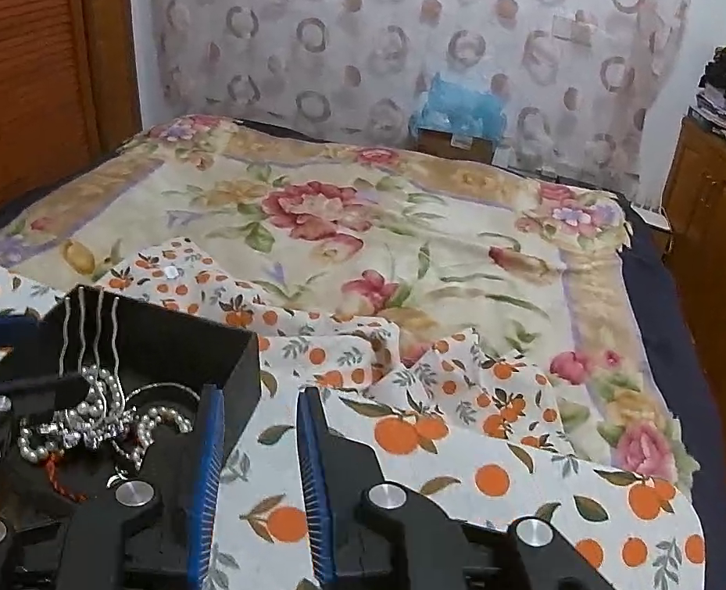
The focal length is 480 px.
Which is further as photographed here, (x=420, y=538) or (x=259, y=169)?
(x=259, y=169)

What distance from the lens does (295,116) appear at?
2027 millimetres

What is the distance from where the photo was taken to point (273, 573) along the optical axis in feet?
0.66

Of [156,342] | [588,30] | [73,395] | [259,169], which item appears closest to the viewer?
[73,395]

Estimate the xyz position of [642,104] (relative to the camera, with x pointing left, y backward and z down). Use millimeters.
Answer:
(-1186, -1618, -740)

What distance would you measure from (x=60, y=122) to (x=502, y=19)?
5.322ft

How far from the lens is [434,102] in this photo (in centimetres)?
185.6

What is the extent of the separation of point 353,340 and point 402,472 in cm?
37.6

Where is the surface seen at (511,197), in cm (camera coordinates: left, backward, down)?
(-39.6, -120.6, -24.8)

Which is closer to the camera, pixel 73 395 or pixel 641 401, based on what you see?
pixel 73 395

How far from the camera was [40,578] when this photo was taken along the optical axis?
54mm

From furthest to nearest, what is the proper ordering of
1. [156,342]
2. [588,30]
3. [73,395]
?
[588,30] → [156,342] → [73,395]

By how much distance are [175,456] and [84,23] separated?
1354 mm

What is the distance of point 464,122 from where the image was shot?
1.81 m

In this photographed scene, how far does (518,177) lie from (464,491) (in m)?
1.19

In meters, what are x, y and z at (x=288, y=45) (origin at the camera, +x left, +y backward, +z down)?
(0.275, -1.837, -1.058)

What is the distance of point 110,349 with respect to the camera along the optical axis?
0.27 metres

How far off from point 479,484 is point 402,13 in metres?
1.89

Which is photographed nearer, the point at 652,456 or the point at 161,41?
the point at 652,456

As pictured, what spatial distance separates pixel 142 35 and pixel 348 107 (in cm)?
103.3

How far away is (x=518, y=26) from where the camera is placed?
163.1cm

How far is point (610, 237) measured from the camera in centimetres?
110.8

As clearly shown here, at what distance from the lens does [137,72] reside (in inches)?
76.56
